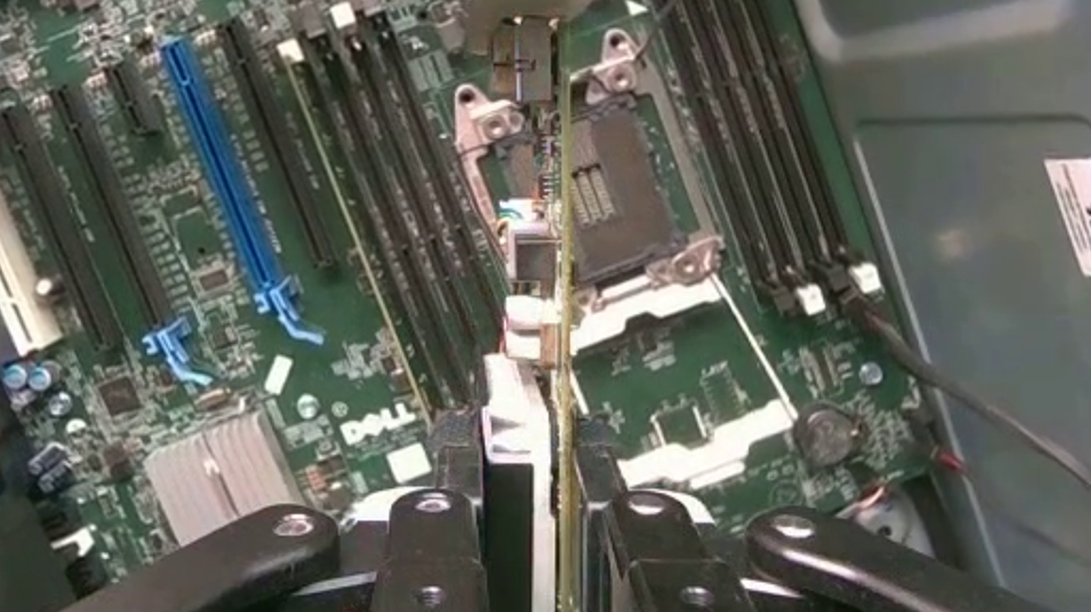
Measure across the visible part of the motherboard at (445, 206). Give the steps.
Physical span ≈ 30.4 cm
Endpoints: (6, 384), (807, 60)
Span in the image = √((807 − 6)² + (384 − 60)²) = 864 px
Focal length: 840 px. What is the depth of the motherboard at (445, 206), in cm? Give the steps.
Distance = focal length × physical span / span in the image = 840 × 30.4 / 864 = 29.6 cm
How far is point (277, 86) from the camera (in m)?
0.292
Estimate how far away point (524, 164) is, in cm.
29.5
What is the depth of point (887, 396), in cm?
30.7
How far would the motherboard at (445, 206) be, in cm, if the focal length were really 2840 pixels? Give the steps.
Distance = focal length × physical span / span in the image = 2840 × 30.4 / 864 = 99.9 cm
